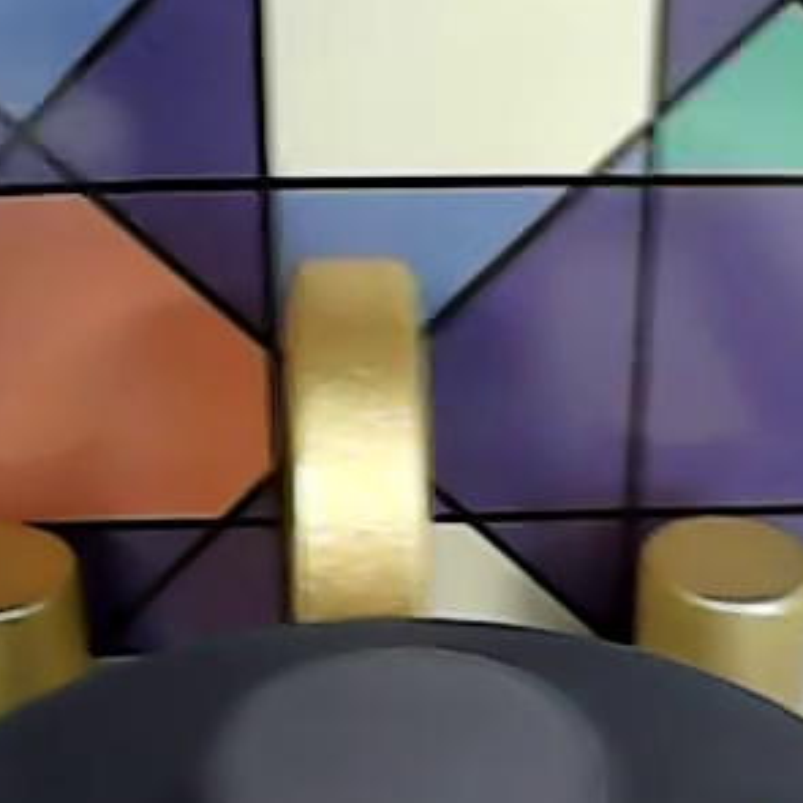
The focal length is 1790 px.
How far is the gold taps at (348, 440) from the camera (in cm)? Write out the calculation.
Physical size ≈ 1.5 cm
Edge pixels: (286, 442), (427, 438)
Size in the image = √((427 - 286)² + (442 - 438)²) = 141 px
Depth = focal length × physical size / size in the image = 1790 × 1.5 / 141 = 19.0 cm
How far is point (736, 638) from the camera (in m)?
0.240
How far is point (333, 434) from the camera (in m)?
0.185
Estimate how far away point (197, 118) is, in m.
0.236
